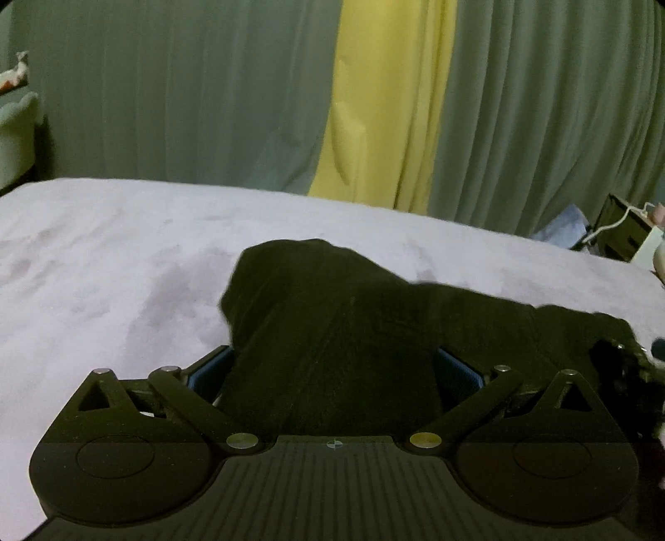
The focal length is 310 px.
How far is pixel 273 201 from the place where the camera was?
0.352 metres

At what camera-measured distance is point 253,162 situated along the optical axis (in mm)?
885

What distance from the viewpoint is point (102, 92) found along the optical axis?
0.740m

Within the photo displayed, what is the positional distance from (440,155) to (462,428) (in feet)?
3.289

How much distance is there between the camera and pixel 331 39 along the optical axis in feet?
2.132

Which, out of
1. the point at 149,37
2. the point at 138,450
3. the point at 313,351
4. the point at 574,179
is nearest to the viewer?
the point at 138,450

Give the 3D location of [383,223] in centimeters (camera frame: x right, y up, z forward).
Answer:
(5.8, 5.6, 34.2)

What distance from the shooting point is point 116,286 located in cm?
20.6

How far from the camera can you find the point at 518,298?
0.260 meters

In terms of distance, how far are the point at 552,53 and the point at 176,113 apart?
1288 millimetres

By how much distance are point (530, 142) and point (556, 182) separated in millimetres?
234

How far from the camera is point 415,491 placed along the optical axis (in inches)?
1.75

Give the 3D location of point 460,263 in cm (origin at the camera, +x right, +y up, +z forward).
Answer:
(13.2, 1.0, 29.8)

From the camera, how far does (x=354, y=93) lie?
0.736m

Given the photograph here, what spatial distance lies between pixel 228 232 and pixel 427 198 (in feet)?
2.862

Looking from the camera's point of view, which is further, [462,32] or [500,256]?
[462,32]

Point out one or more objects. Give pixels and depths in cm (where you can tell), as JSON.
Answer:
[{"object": "lavender bed cover", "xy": [104, 258], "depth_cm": 22.9}, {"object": "white cable", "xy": [611, 226]}, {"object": "black pants", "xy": [333, 300]}]

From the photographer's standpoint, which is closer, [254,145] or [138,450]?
[138,450]
